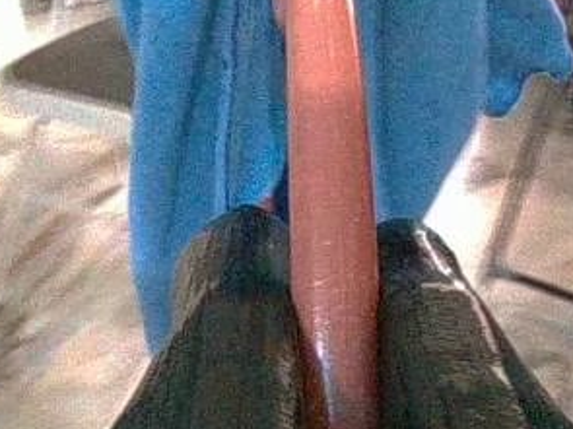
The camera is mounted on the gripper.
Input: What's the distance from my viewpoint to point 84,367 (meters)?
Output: 1.113 m, roughly.
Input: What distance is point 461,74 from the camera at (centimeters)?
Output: Depth: 15.6 cm.
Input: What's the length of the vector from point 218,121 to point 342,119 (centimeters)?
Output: The distance is about 6.5 cm.
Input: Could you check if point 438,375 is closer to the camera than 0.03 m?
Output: No
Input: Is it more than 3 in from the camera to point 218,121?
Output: Yes
